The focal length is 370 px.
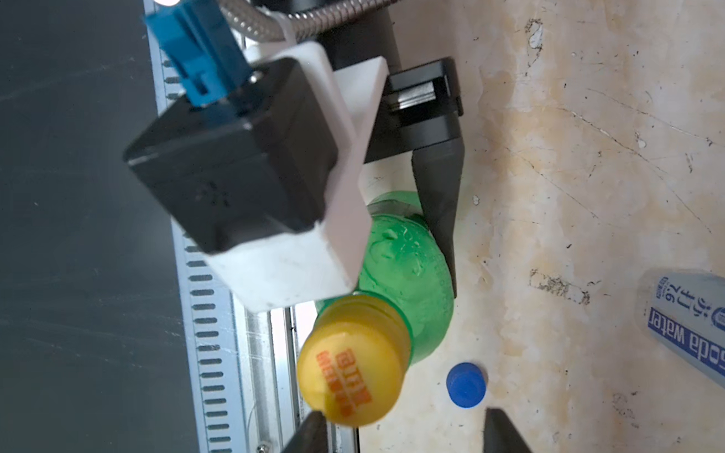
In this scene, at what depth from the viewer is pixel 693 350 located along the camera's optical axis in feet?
0.753

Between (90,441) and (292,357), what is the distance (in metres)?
0.182

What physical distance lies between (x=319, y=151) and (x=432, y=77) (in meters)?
0.071

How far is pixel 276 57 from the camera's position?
8.7cm

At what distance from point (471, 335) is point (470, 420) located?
0.074 metres

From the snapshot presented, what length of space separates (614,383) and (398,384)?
309mm

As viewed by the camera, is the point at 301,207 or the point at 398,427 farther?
the point at 398,427

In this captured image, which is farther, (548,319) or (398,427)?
(398,427)

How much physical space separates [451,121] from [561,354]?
0.856 ft

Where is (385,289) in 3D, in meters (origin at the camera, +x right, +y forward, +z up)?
(0.009, 0.136, -0.021)

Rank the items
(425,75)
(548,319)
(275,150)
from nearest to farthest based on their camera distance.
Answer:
1. (275,150)
2. (425,75)
3. (548,319)

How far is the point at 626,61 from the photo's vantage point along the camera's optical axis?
10.71 inches

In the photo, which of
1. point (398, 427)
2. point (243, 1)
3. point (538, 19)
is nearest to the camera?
point (243, 1)

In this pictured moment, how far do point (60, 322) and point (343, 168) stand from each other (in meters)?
0.347

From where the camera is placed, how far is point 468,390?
0.997 ft

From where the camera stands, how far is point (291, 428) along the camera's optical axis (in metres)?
0.335

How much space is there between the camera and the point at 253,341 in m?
0.325

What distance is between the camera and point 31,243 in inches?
12.81

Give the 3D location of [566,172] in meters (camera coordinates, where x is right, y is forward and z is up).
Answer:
(0.168, 0.286, 0.041)

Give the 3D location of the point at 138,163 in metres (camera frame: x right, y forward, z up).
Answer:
(-0.041, 0.074, 0.011)

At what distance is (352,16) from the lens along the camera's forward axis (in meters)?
0.135

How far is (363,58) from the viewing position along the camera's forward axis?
0.149 meters

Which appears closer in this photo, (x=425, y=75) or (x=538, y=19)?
(x=425, y=75)
